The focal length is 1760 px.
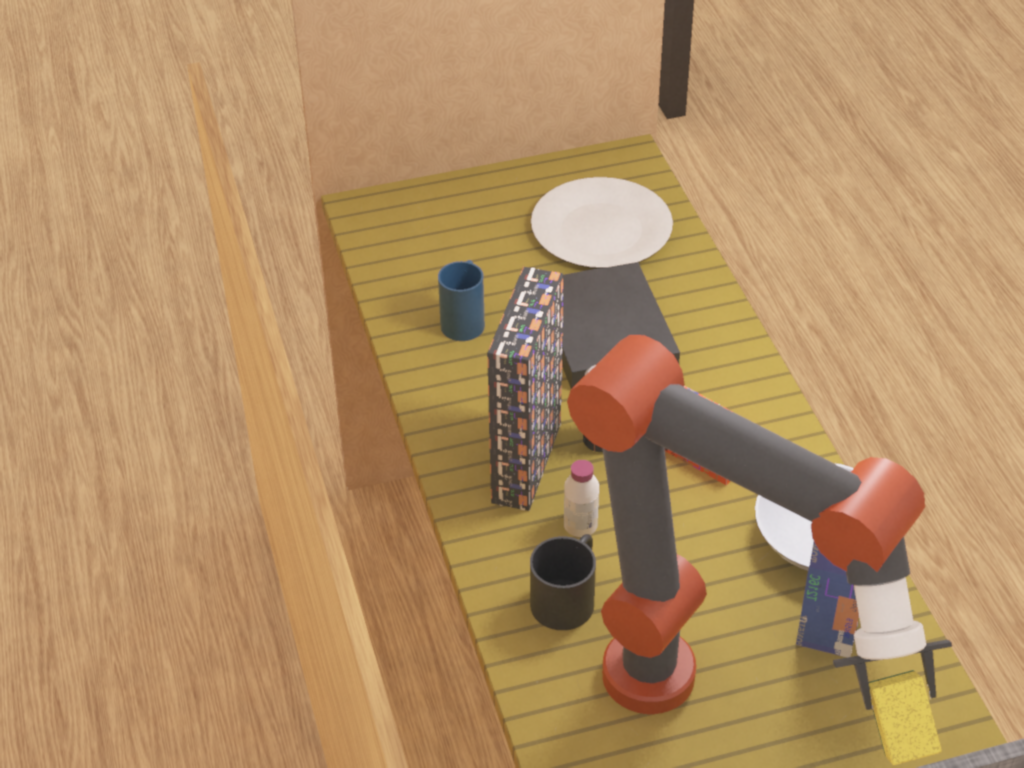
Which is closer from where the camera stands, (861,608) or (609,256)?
(861,608)

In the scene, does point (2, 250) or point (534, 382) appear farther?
point (2, 250)

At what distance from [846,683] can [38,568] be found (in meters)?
1.72

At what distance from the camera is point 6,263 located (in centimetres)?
395.7

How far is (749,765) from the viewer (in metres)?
2.15

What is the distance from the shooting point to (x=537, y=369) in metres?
2.30

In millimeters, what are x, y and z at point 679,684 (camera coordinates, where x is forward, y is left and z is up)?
(2189, -209, -374)

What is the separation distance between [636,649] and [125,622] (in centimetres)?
140.8

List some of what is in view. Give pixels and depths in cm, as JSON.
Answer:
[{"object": "box", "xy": [525, 387], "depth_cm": 227.1}, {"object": "plate", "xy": [601, 222], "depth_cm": 288.1}]

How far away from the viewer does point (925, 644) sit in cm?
193.3

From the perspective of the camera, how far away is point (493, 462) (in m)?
2.39

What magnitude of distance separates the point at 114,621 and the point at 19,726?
26.3 centimetres

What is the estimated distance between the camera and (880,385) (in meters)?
3.65

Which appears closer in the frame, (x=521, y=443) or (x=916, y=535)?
(x=521, y=443)

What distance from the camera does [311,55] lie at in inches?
108.31

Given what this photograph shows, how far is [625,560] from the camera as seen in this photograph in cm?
205.6

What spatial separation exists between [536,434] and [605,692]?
36.9cm

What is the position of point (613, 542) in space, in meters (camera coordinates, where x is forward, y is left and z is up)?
(2.399, -0.139, -0.216)
